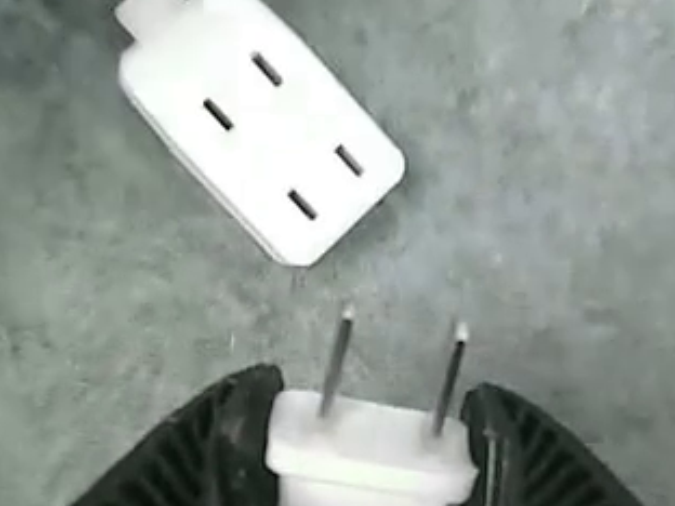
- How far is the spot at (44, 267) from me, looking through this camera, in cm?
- 19.1 centimeters
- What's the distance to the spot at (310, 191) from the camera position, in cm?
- 18.0 centimeters
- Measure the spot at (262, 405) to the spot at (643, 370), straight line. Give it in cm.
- 12.7 centimeters
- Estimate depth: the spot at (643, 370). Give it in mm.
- 216 millimeters
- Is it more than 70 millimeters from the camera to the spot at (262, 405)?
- yes
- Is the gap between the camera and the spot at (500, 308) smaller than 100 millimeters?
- no
